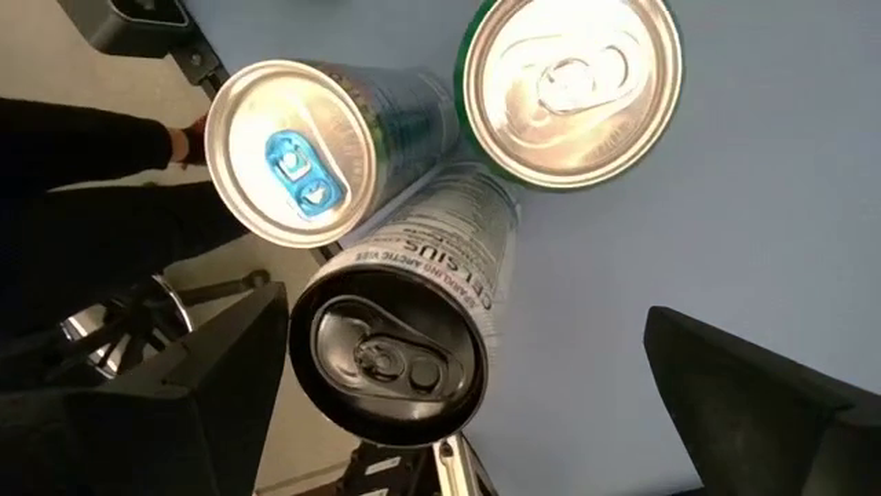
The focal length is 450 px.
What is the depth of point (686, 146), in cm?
22.0
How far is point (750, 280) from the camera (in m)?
0.23
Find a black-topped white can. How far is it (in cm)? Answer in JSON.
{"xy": [399, 305], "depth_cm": 9.4}
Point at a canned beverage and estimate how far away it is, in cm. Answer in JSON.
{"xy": [567, 77], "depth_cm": 9.9}
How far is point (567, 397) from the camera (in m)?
0.28
